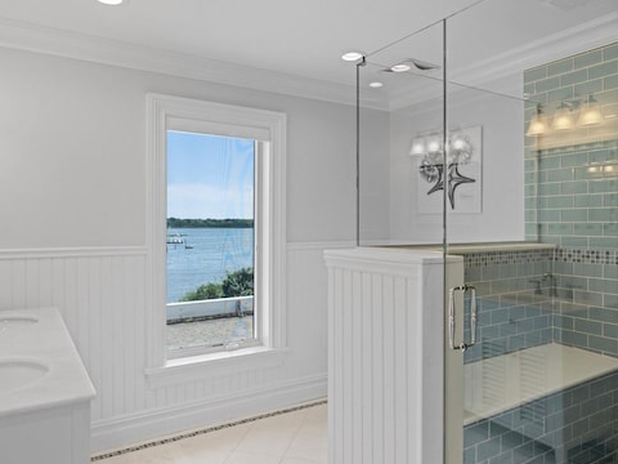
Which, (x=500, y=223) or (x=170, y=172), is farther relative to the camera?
(x=170, y=172)

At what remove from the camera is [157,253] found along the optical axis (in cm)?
307

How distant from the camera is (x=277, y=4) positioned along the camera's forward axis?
2.37 m

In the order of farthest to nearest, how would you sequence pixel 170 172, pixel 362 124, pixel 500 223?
pixel 170 172, pixel 362 124, pixel 500 223

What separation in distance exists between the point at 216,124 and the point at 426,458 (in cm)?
251

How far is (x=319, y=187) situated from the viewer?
3788 mm

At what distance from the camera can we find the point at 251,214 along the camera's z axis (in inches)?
142

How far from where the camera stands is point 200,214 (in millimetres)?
3368

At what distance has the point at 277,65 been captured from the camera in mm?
3281

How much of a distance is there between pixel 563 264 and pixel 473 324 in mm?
410

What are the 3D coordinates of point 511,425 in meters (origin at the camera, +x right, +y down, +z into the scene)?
(0.76, 0.73, 1.74)

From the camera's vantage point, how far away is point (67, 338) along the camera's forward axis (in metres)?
1.89

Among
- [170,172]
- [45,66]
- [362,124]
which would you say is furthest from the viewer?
[170,172]

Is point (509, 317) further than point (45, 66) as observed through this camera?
No

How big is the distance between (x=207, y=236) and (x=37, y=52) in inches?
61.1

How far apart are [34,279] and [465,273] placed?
2.40m

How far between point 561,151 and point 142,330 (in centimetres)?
262

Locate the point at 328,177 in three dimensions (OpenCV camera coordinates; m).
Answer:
(0.16, -0.45, 3.83)

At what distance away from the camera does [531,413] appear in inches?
66.9

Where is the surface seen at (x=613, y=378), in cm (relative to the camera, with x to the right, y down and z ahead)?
(87, 42, 133)

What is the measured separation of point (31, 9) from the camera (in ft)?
7.89

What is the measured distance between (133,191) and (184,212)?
1.38ft

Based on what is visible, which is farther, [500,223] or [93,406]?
[93,406]
